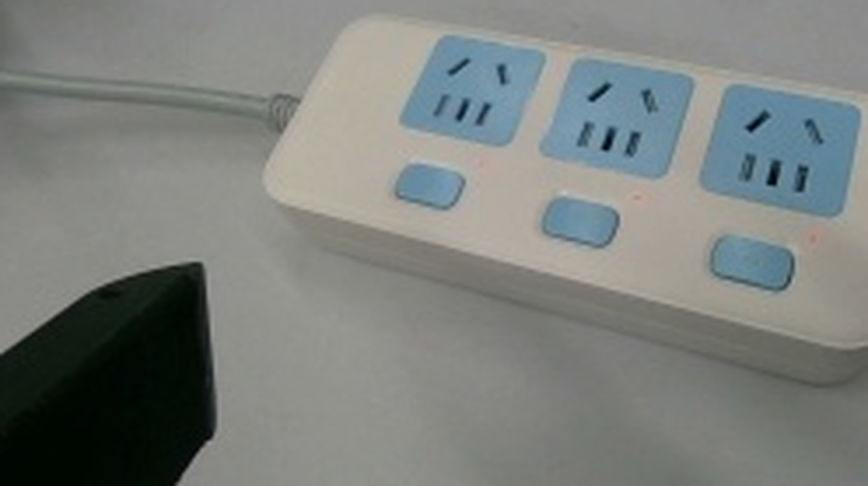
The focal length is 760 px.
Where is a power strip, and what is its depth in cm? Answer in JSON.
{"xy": [670, 201], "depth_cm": 18.7}
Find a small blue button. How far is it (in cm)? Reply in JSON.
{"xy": [582, 222], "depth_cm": 18.9}
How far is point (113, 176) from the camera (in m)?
0.263
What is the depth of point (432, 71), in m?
0.220
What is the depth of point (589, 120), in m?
0.203
